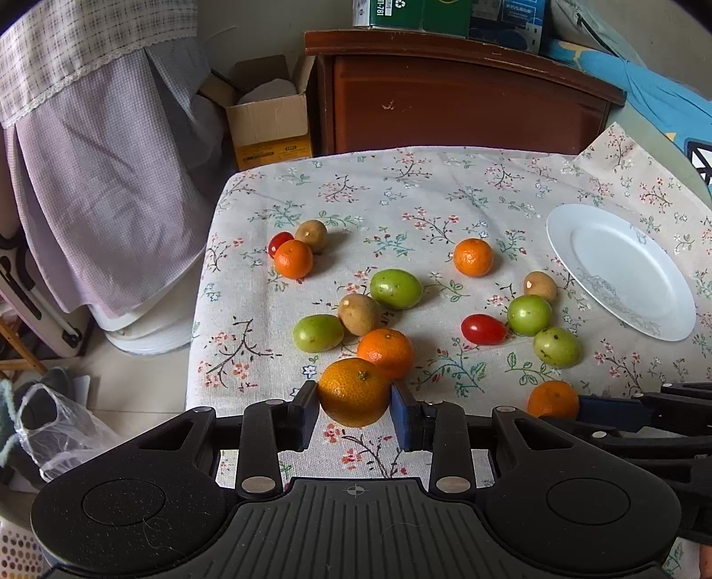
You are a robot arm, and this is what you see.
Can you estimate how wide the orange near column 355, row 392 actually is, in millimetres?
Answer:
32
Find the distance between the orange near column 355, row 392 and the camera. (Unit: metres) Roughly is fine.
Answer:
0.13
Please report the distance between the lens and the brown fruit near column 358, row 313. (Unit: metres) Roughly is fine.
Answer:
0.20
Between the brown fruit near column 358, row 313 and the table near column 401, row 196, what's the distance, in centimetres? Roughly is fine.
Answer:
18
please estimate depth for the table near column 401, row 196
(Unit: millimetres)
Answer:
336
